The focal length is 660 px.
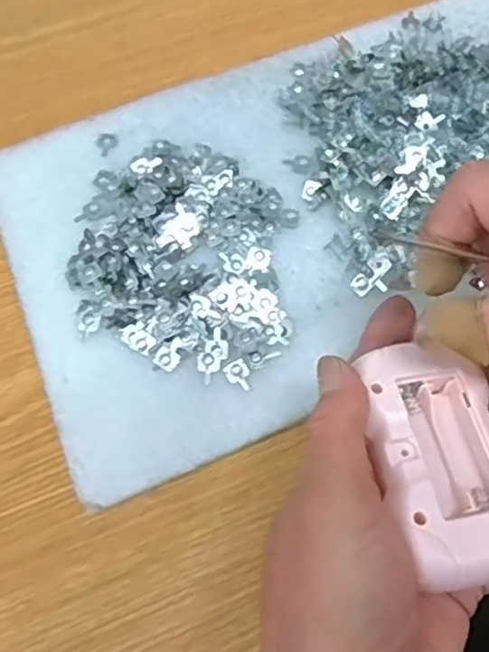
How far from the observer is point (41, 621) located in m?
0.273

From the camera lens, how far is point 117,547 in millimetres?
278

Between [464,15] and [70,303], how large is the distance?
0.271 metres

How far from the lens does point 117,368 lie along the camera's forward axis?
0.296m

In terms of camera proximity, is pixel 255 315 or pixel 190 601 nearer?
pixel 190 601

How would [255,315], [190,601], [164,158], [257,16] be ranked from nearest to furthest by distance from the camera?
[190,601], [255,315], [164,158], [257,16]

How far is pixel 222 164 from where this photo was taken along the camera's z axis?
325 mm

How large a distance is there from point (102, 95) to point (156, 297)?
0.444ft

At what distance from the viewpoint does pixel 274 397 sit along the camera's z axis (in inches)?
11.33

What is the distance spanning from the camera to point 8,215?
0.328 metres

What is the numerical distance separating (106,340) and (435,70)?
0.218 m

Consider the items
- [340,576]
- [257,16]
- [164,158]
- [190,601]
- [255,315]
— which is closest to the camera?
[340,576]

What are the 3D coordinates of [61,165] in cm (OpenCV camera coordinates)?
(-9.0, -8.0, 33.7)

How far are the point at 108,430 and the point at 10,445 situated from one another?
46mm

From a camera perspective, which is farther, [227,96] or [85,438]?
[227,96]

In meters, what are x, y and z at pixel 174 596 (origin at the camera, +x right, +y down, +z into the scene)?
(-0.027, 0.106, 0.271)

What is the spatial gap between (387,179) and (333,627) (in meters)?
0.202

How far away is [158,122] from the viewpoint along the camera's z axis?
345mm

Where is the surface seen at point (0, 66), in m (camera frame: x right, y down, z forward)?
(-0.135, -0.145, 0.377)

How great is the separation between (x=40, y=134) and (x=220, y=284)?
0.134 meters

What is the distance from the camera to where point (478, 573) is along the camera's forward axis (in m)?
0.206

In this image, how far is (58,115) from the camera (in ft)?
1.187

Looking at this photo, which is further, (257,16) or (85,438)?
(257,16)
